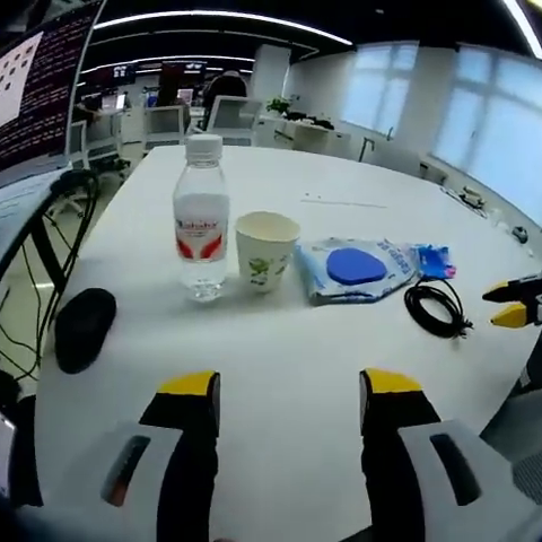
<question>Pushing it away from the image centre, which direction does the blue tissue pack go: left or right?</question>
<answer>right</answer>
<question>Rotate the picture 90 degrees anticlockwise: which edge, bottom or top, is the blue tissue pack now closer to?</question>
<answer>top</answer>
